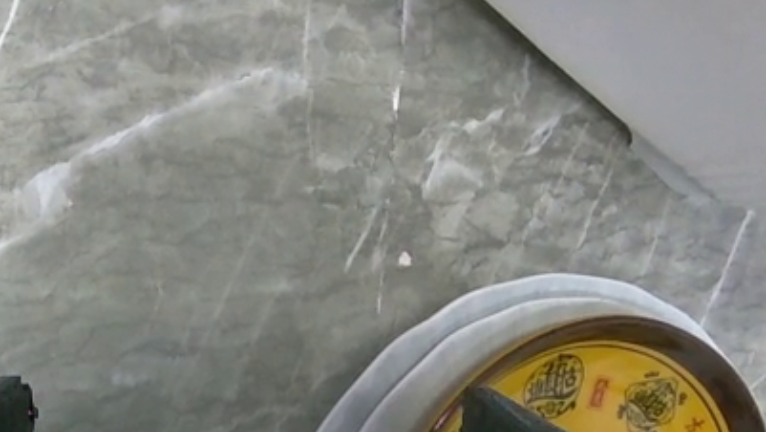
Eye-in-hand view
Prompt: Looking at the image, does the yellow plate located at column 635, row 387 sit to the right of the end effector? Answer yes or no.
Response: Yes.

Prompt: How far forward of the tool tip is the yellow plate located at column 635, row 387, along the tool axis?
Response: About 5.5 centimeters.

